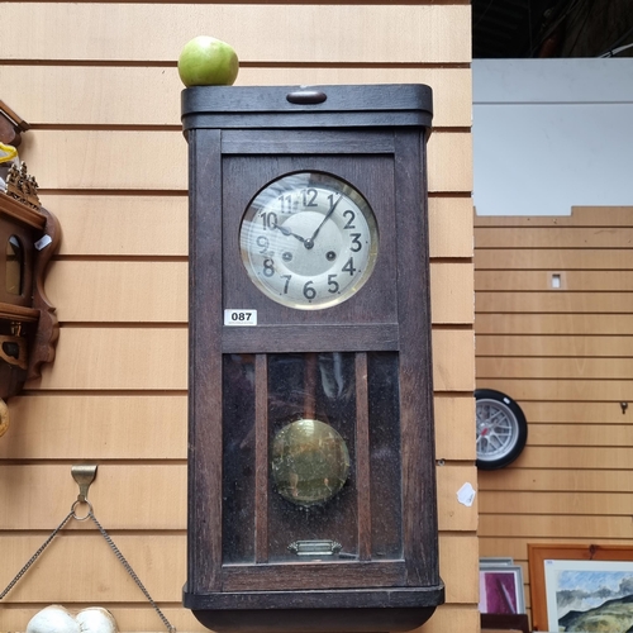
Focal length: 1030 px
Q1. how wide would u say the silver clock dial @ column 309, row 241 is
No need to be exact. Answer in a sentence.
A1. From the image, the width of the silver clock dial @ column 309, row 241 is estimated at 0.2m.

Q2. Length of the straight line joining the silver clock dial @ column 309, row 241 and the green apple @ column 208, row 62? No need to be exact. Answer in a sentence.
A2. The vector from the silver clock dial @ column 309, row 241 to the green apple @ column 208, row 62 has a length of 0.3m.

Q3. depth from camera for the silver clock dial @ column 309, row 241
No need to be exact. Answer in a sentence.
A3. Looking through the camera, the silver clock dial @ column 309, row 241 is about 1.4m away.

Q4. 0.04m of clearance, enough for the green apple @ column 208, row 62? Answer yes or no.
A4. No.

